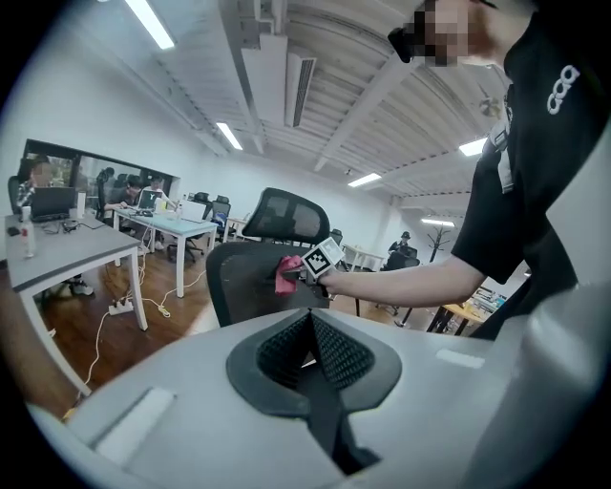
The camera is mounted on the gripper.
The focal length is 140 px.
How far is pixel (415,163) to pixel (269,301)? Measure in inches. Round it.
129 inches
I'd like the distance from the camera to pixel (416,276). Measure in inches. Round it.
10 inches
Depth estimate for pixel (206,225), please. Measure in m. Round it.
1.42 meters
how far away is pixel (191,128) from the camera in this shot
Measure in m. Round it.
2.03 meters
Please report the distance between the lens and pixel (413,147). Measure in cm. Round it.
181 centimeters
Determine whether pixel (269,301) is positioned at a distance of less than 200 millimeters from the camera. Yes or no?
no
